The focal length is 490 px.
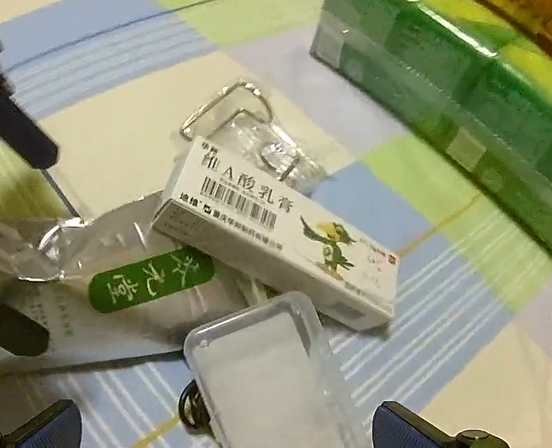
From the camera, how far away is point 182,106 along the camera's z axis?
0.312 m

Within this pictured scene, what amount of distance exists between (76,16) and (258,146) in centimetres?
19.9

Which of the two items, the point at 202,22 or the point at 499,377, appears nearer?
the point at 499,377

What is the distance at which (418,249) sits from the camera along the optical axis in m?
0.282

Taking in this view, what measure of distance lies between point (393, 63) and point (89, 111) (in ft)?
0.668

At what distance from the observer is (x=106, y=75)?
31.6 cm

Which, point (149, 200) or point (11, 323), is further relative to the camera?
point (149, 200)

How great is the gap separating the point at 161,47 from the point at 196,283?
21.8 cm

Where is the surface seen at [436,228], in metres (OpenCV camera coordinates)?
(0.098, 0.001, 0.295)

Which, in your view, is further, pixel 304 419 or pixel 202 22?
pixel 202 22

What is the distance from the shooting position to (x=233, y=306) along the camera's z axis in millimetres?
208

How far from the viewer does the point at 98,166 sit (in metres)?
0.268

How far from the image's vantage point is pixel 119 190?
0.856 ft

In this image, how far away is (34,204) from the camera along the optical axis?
0.800ft

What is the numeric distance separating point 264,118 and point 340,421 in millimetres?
196

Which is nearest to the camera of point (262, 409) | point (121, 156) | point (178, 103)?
point (262, 409)

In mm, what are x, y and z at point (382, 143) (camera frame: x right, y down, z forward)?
(73, -56, 331)

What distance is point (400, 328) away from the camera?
24.7 centimetres

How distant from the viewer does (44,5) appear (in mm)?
359

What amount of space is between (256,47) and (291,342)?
0.252 m

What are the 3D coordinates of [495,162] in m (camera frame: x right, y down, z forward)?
(0.145, -0.044, 0.306)

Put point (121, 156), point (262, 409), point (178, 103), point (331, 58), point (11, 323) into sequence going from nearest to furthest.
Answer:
point (11, 323), point (262, 409), point (121, 156), point (178, 103), point (331, 58)

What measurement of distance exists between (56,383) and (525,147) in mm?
294
